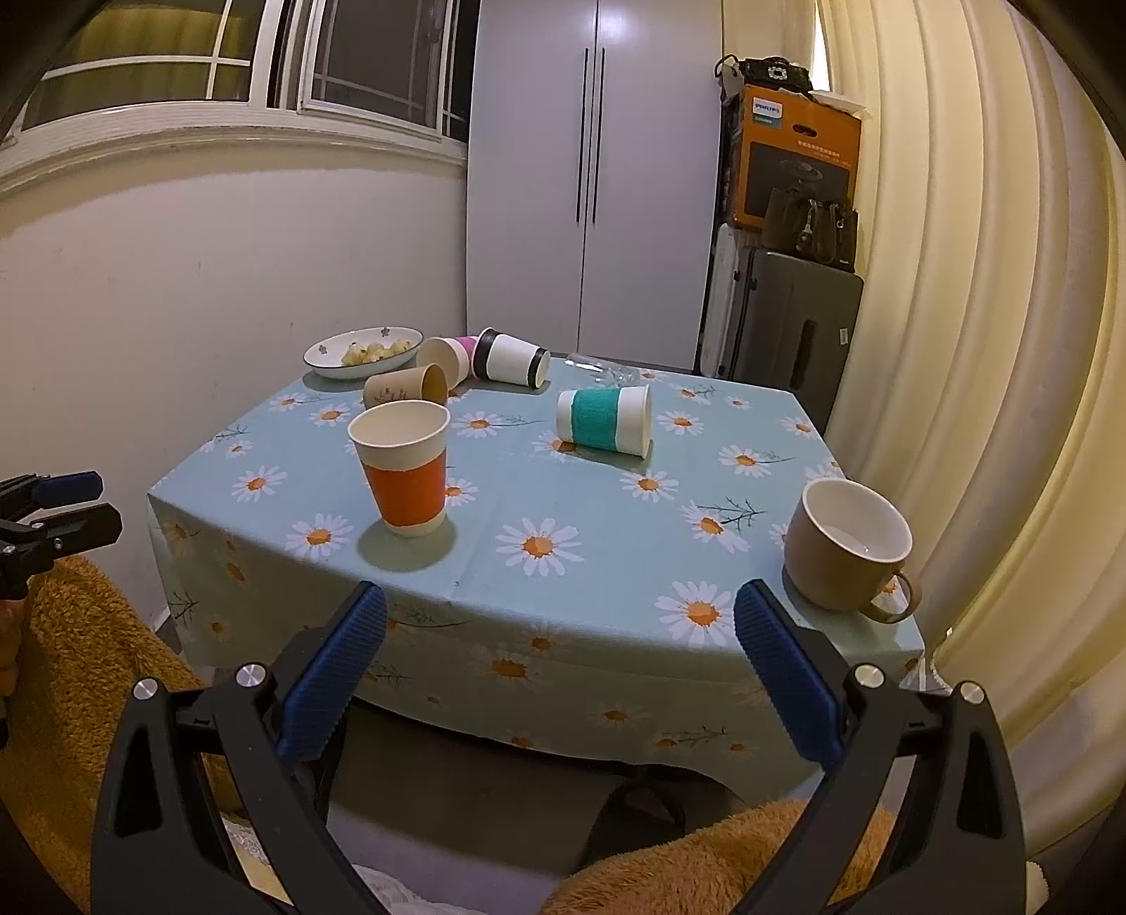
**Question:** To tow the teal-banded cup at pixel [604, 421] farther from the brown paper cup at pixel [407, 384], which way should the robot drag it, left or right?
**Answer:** Right

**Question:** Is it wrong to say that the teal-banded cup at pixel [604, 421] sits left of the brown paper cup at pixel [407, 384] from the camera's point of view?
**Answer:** Yes

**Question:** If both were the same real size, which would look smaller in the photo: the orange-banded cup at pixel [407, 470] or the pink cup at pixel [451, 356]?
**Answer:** The pink cup

